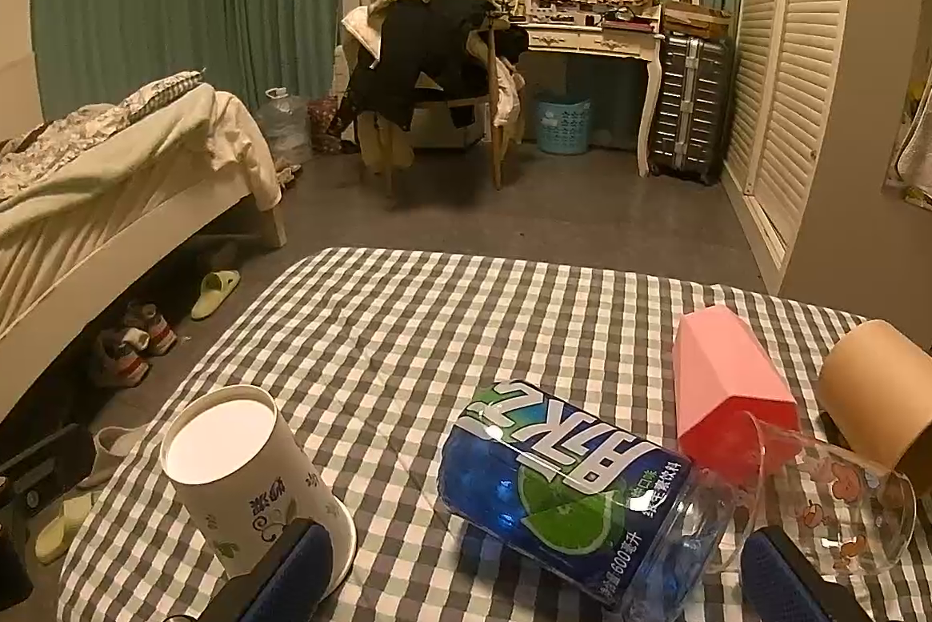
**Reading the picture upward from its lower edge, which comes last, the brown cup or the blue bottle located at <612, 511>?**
the brown cup

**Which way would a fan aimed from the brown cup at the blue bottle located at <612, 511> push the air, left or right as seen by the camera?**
left

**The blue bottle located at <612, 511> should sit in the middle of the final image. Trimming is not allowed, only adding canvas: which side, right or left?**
right

